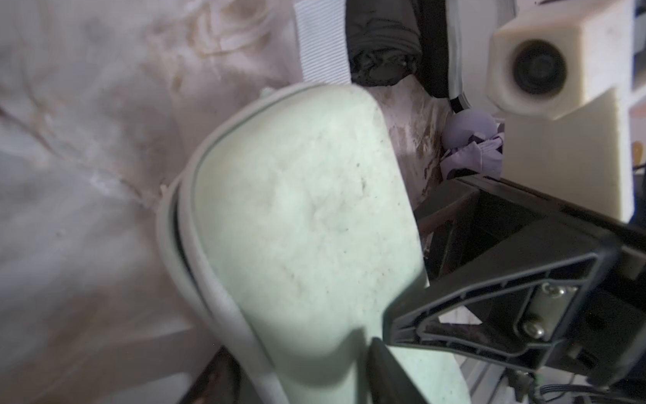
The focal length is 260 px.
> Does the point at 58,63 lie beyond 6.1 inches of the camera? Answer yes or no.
No
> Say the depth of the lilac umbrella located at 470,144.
8.2 inches
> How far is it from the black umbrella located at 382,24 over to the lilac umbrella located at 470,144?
4.8 inches
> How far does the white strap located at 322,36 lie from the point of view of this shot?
4.8 inches
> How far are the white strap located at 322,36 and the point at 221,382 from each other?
5.2 inches
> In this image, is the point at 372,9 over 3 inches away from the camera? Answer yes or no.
Yes
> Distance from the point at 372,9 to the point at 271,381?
5.9 inches
